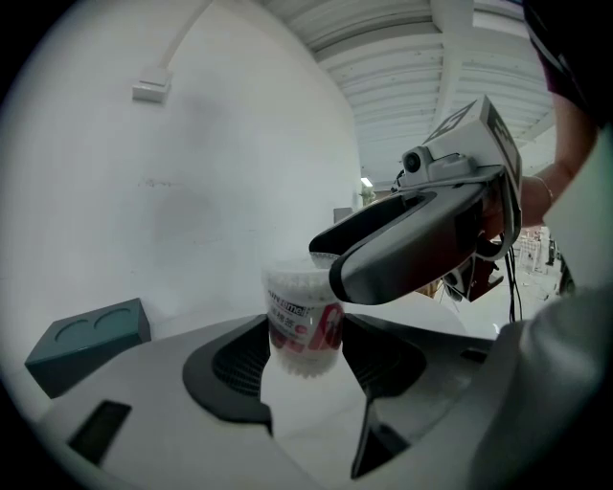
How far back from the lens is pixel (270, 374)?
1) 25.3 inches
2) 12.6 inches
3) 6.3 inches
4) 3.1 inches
3

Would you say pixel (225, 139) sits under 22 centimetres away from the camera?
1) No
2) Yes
1

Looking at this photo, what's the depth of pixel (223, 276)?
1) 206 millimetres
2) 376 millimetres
2

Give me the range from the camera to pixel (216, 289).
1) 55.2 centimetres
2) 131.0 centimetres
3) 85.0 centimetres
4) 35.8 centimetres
4

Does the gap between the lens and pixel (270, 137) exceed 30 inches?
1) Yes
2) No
2

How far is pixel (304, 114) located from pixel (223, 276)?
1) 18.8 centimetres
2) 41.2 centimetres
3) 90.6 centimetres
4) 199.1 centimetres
3

